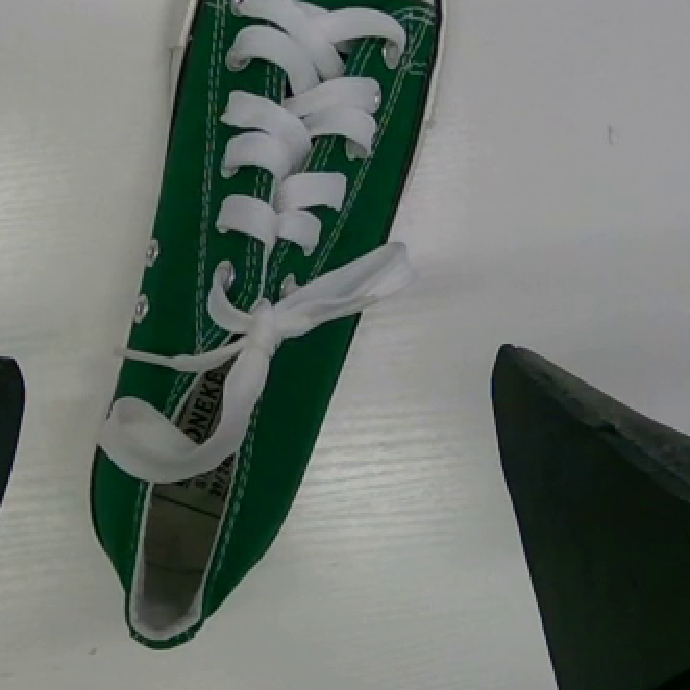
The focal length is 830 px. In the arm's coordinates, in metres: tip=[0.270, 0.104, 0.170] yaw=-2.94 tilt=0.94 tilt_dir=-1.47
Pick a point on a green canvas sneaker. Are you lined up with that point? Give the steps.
Green canvas sneaker: at (305, 71)
Where the gripper would land, going straight down: (231, 356)
Gap right in the picture ≈ 0.025 m
Gap up in the picture ≈ 0.081 m
Picture right, in the arm's axes = (cos(yaw), sin(yaw)) = (cos(-2.94), sin(-2.94)) = (-0.980, -0.200)
Picture up, in the arm's axes = (-sin(yaw), cos(yaw)) = (0.200, -0.980)
Move = gap right × picture right + gap up × picture up = 0.025 × (-0.980, -0.200) + 0.081 × (0.200, -0.980) = (-0.008, -0.084) m
Target = tip + move = (0.270, 0.104) + (-0.008, -0.084) = (0.262, 0.020) m
Length of the move = √((-0.008)² + (-0.084)²) = 0.084 m
Lined up (within 0.02 m)? 0.084 ≥ 0.02, so no
